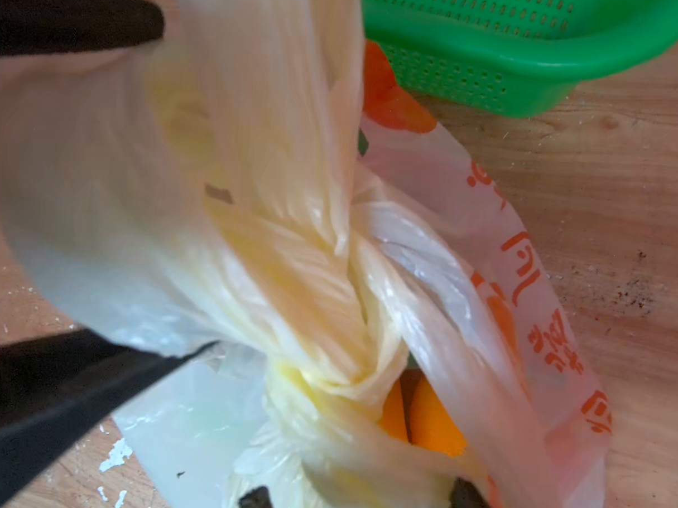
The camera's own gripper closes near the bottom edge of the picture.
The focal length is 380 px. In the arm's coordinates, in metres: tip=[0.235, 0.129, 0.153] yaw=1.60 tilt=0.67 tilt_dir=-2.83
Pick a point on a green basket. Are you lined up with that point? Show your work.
Green basket: pixel (494, 38)
Spot straight below the gripper: (411, 416)
Error right in the image ≈ 0.046 m
Error up in the image ≈ 0.150 m
Image right, in the arm's axes = (cos(yaw), sin(yaw)) = (cos(1.60), sin(1.60)) = (-0.029, 1.000)
Image up, in the arm's axes = (-sin(yaw), cos(yaw)) = (-1.000, -0.029)
Move = error right · image right + error up · image up = 0.046 · (-0.029, 1.000) + 0.150 · (-1.000, -0.029) = (-0.151, 0.042) m
Target = tip + move = (0.235, 0.129) + (-0.151, 0.042) = (0.084, 0.171) m
Length of the move = √((-0.151)² + 0.042²) = 0.157 m
Lined up (within 0.02 m)? 0.157 ≥ 0.02, so no
